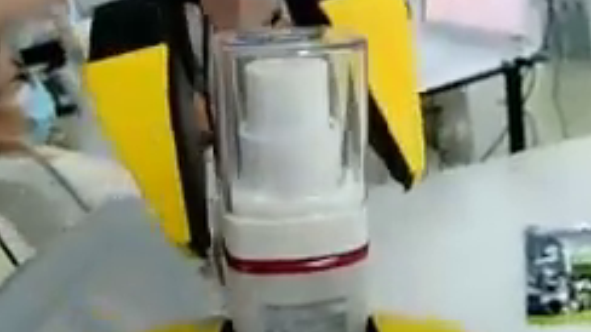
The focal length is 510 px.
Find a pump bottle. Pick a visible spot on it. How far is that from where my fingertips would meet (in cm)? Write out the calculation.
Where the fingertips would meet: at (344, 305), depth: about 12.8 cm
Pump bottle: at (296, 250), depth: about 9.0 cm
Ahead = object depth - fingertip depth = 9.0 - 12.8 = -3.8 cm
Right of the fingertips: about -1.2 cm
Down from the fingertips: about -2.7 cm
Total distance = sqrt(ahead^2 + right^2 + down^2) = sqrt((-3.8)^2 + (-1.2)^2 + (-2.7)^2) = 4.8 cm
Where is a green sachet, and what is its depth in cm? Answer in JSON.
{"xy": [582, 267], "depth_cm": 40.6}
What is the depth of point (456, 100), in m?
2.16
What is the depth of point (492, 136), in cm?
214.1
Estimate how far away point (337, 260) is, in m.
0.09
